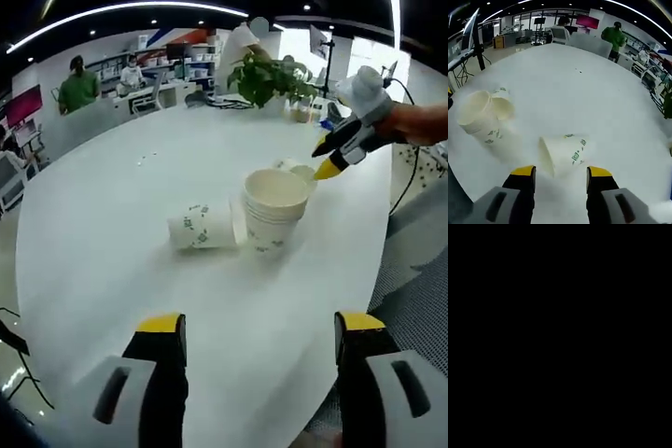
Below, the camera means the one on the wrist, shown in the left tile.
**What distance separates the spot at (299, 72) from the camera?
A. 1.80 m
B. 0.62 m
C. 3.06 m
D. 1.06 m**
B

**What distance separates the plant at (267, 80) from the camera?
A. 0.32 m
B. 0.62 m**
B

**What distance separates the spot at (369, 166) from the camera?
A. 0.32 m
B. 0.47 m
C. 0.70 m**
B

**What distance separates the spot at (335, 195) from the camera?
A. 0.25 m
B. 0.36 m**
B

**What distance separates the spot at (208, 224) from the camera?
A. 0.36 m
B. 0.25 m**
B

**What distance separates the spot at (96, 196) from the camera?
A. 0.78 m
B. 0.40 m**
B

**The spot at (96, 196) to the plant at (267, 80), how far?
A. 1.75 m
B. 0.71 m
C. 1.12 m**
B

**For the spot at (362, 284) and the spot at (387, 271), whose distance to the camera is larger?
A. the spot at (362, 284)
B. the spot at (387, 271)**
B

